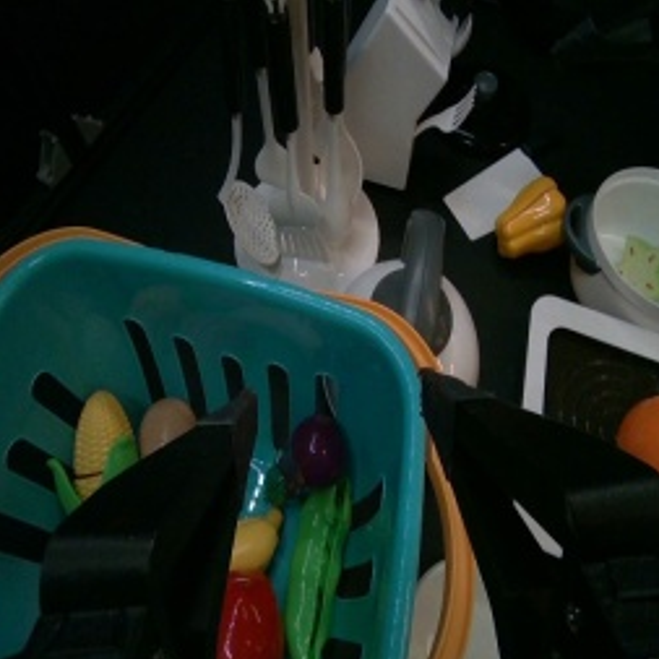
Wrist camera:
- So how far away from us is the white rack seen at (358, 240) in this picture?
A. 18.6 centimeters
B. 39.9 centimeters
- B. 39.9 centimeters
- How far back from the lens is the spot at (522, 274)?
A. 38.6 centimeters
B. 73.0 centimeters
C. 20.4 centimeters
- A. 38.6 centimeters
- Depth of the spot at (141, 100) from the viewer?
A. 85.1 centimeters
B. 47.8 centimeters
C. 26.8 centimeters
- B. 47.8 centimeters
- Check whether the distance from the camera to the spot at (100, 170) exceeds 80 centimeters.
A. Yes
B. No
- B. No
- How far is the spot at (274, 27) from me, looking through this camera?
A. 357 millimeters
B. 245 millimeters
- B. 245 millimeters
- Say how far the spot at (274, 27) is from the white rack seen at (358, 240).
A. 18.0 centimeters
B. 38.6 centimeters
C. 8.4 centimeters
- A. 18.0 centimeters
